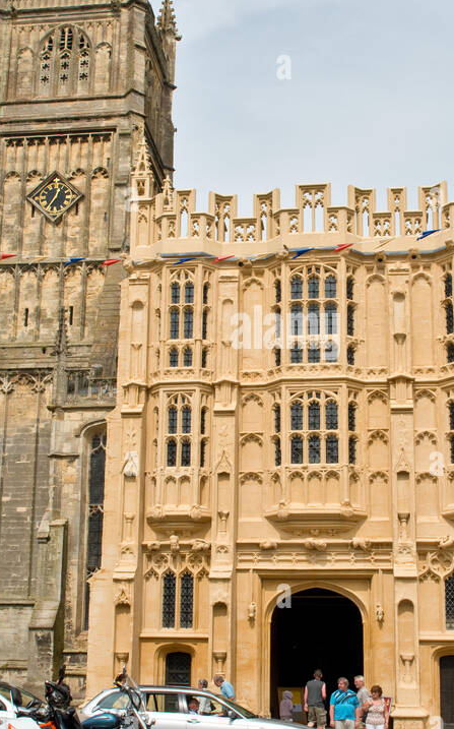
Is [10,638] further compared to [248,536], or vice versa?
[10,638]

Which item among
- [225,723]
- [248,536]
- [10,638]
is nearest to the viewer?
[225,723]

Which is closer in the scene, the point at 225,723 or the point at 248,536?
the point at 225,723

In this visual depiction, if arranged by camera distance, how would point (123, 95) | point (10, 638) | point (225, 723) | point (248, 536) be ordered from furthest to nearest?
point (123, 95) > point (10, 638) > point (248, 536) > point (225, 723)

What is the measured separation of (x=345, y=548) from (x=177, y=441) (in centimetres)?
552

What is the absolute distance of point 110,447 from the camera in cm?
3011

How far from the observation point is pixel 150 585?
29.2 metres

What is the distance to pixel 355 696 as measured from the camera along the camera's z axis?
75.2 ft

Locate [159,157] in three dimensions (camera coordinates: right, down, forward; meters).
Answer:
(-3.74, -11.65, 60.50)

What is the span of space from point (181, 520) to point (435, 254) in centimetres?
1008

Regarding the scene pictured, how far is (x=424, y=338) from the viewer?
29137 mm

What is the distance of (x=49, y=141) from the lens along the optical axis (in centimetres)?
5192

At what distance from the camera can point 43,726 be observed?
38.7 ft

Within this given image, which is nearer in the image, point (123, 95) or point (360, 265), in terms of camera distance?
point (360, 265)

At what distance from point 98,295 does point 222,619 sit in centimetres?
2369

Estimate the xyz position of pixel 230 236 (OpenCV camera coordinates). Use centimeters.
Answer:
(10, -371, 3110)

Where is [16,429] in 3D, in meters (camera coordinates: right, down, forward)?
(-8.91, 2.77, 45.86)

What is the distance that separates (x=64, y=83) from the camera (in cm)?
5332

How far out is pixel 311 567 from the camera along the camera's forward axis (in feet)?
91.8

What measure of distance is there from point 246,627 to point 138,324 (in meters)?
9.03

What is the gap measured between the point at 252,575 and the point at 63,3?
36746 mm

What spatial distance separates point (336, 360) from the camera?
1148 inches

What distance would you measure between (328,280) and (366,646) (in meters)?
9.97
